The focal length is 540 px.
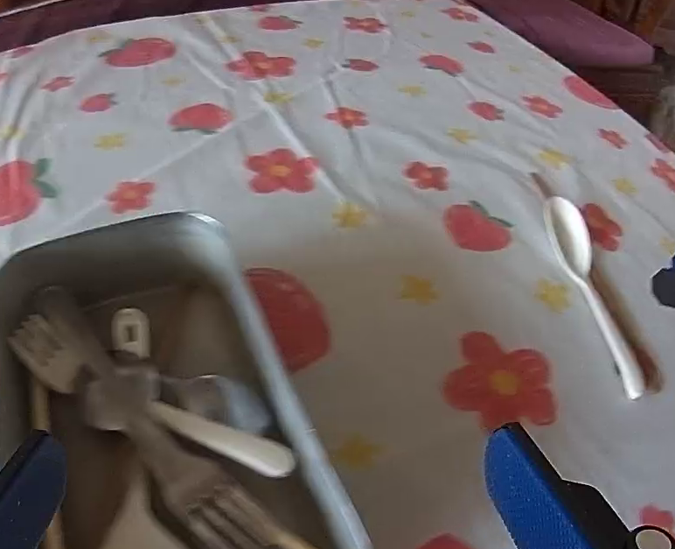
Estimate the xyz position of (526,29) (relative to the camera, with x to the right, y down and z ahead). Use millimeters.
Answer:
(380, -473, 929)

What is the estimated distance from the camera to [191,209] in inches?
13.64

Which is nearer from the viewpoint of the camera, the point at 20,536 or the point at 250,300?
the point at 20,536

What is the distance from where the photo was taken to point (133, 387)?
22.9cm

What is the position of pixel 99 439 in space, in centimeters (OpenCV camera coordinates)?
(-11.1, 7.8, 22.7)

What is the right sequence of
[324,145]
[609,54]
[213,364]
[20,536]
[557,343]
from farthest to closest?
1. [609,54]
2. [324,145]
3. [557,343]
4. [213,364]
5. [20,536]

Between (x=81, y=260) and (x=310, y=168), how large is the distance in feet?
0.619

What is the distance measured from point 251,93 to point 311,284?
0.761ft

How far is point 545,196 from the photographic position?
40.3 cm

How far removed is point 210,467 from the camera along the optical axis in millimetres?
212

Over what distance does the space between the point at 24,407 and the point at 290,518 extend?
0.136 metres

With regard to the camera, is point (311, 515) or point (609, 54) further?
point (609, 54)

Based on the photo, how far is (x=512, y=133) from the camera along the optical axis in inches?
18.24

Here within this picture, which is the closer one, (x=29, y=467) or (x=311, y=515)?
(x=29, y=467)

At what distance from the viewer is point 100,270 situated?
265 mm

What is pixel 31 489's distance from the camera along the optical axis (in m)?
0.086

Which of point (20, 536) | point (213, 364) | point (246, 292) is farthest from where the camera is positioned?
point (213, 364)

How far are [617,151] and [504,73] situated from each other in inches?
6.23

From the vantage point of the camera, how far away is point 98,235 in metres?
0.251

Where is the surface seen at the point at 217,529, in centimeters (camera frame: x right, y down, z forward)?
(-4.7, 10.5, 20.0)

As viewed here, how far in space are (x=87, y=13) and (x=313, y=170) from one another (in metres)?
0.790

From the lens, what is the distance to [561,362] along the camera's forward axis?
0.962ft

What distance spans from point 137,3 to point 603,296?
96.3cm
